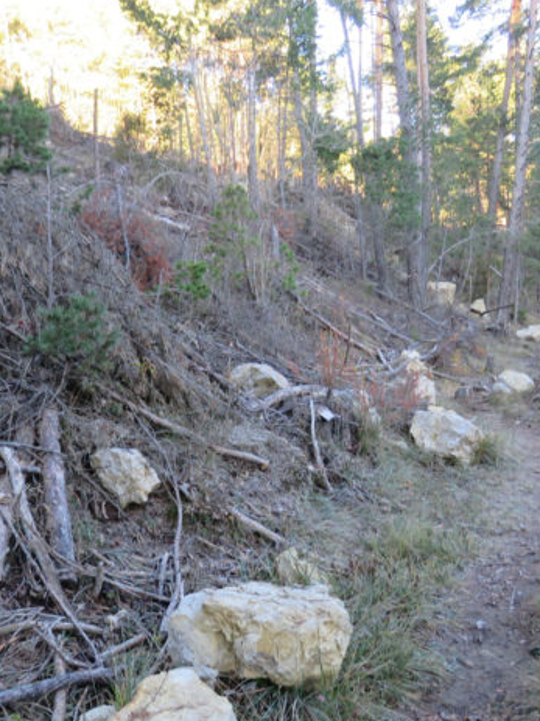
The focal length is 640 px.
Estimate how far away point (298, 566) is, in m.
4.148
